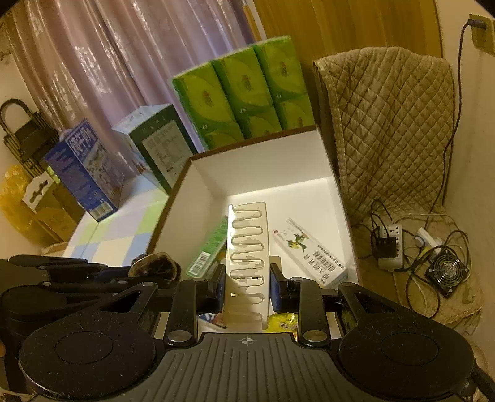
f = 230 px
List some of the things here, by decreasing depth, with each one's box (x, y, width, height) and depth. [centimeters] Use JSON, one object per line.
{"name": "white power strip", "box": [378, 224, 25, 46], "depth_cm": 59.9}
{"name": "blue box", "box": [44, 119, 80, 103], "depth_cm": 51.2}
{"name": "green carton", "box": [112, 104, 85, 89], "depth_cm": 49.9}
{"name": "beige quilted chair", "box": [314, 47, 168, 278], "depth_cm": 46.7}
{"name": "green carton", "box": [275, 95, 40, 35], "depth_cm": 45.9}
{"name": "white open box", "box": [149, 126, 209, 157], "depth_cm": 43.2}
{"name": "green tissue pack", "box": [253, 36, 61, 94], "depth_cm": 38.5}
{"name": "green carton", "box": [172, 62, 72, 87], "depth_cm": 38.4}
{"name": "green carton", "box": [213, 47, 69, 91], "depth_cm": 38.0}
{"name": "green tissue pack", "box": [186, 216, 42, 62], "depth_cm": 33.0}
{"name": "yellow plastic bag", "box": [264, 313, 34, 27], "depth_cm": 26.4}

